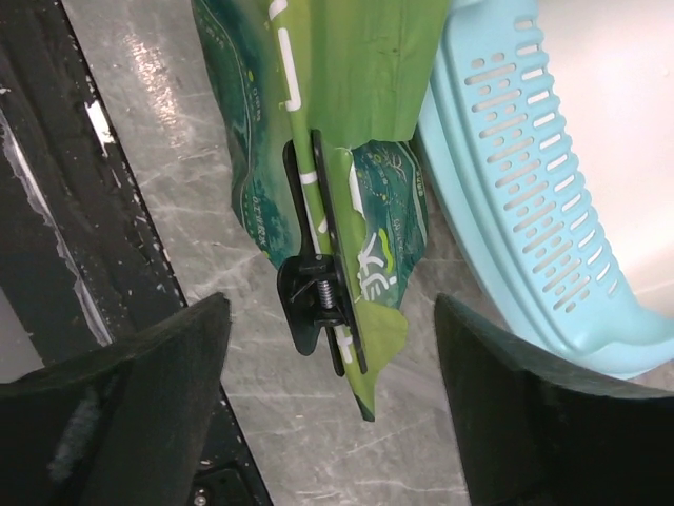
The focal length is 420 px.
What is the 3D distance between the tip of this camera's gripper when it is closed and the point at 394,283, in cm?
7.3

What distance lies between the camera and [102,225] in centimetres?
30.6

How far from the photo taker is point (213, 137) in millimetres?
306

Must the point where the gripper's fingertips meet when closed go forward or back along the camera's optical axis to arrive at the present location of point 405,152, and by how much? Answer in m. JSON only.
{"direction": "forward", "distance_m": 0.084}

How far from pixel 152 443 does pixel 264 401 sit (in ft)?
0.921

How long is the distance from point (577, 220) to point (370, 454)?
272mm

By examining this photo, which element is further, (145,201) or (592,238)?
(145,201)

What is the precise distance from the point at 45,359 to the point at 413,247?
0.295 metres

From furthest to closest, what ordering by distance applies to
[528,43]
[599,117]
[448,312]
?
1. [599,117]
2. [528,43]
3. [448,312]

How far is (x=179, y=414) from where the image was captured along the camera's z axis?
0.104m

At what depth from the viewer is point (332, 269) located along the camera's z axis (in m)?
0.142

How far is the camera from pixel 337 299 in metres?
0.146

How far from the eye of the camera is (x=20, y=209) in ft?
0.960

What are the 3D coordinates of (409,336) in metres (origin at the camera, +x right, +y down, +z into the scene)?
(0.056, 0.075, 0.362)

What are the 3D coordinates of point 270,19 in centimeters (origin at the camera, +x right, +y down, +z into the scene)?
(-2.1, -6.5, 11.5)

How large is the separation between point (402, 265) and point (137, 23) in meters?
0.247

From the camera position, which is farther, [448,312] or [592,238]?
[592,238]

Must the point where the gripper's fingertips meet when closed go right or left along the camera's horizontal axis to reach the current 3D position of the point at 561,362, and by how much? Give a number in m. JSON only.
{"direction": "right", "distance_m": 0.050}

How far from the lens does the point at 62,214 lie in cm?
29.9

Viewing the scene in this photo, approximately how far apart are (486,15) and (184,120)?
211 millimetres

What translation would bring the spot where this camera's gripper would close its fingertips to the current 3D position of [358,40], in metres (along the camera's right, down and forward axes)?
(0.011, -0.099, 0.010)

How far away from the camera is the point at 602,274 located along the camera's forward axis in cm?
26.3

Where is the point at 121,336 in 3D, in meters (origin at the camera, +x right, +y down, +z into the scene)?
(-0.176, 0.068, 0.323)

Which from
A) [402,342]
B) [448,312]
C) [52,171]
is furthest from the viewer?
[52,171]

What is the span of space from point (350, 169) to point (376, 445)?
30.6 centimetres

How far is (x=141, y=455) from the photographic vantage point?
8.6 centimetres
